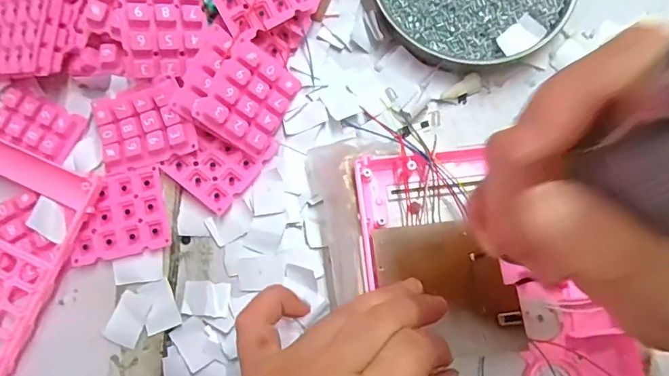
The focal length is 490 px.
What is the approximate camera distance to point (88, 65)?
30.2 cm

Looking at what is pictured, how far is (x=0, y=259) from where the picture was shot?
0.284 m

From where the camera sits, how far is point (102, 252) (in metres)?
0.291

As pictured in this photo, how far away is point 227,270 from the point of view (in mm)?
303

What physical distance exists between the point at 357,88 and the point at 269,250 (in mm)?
119

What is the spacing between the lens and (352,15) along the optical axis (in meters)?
0.335

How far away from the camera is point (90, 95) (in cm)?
31.8

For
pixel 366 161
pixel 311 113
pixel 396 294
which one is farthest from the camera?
pixel 311 113

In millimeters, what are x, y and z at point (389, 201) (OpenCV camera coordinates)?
(31, 8, 282)

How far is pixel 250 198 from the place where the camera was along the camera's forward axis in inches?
12.06

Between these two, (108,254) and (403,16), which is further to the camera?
(403,16)

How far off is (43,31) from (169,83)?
78 millimetres

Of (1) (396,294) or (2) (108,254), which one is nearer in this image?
(1) (396,294)

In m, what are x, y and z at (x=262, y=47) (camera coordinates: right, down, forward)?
(-0.046, -0.091, 0.317)

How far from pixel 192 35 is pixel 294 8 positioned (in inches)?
2.61

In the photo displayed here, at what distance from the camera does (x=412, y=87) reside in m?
0.320

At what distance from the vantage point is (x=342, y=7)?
1.106 ft

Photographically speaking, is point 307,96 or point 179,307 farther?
point 307,96

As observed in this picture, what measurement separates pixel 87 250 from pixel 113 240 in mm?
16

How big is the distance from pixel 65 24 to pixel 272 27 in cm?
12.4

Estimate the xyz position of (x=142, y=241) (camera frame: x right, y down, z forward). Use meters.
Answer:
(-0.114, 0.032, 0.291)

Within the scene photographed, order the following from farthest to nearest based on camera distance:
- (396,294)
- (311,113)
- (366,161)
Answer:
(311,113) > (366,161) > (396,294)

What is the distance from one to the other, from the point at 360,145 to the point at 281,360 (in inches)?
5.34
